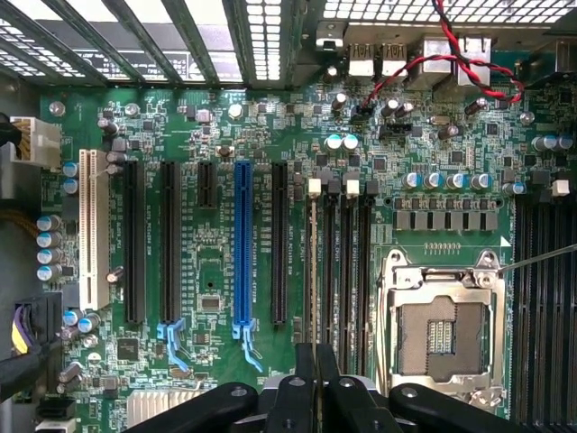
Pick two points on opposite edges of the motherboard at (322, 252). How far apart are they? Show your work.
Physical size: about 27.0 cm
Endpoints: (43, 261), (513, 246)
Size in pixels = sqrt((513 - 43)^2 + (261 - 246)^2) = 470 px
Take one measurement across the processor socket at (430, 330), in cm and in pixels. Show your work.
Physical size: about 7.7 cm
Endpoints: (377, 330), (504, 330)
Size in pixels = 504 - 377 = 127 px
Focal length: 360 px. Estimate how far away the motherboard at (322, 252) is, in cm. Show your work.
Depth = focal length * physical size / size in pixels = 360 * 27.0 / 470 = 20.7 cm
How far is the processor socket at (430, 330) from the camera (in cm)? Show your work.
Depth = focal length * physical size / size in pixels = 360 * 7.7 / 127 = 21.8 cm
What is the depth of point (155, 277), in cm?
20.4
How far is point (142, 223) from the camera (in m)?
0.201
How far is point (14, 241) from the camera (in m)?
0.188
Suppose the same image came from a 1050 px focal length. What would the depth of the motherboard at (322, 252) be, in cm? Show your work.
Depth = focal length * physical size / size in pixels = 1050 * 27.0 / 470 = 60.3 cm
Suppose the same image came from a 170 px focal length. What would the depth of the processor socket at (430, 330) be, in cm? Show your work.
Depth = focal length * physical size / size in pixels = 170 * 7.7 / 127 = 10.3 cm
